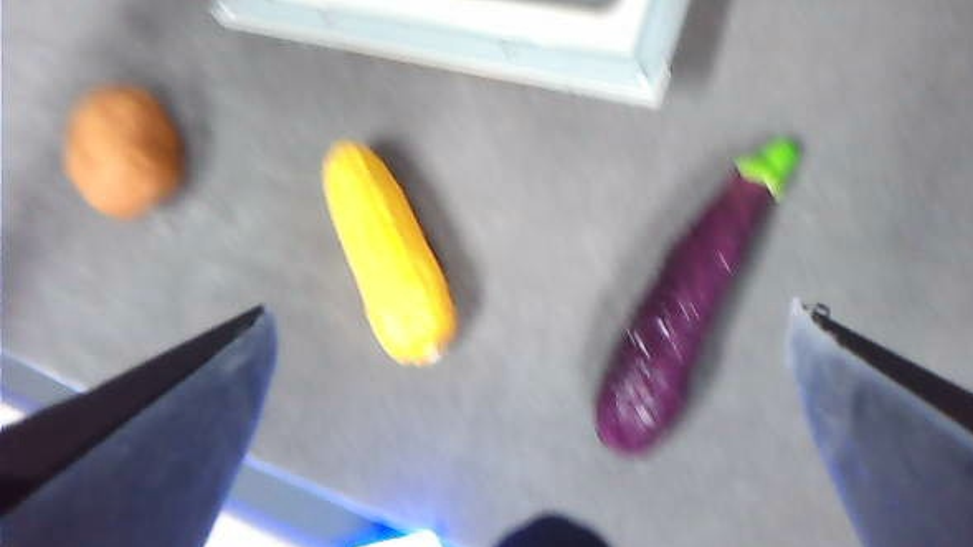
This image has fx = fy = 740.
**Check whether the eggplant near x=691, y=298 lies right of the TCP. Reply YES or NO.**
YES

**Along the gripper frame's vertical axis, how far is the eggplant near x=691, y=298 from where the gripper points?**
down by 105 millimeters

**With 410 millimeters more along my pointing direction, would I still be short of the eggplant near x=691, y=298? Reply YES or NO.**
NO

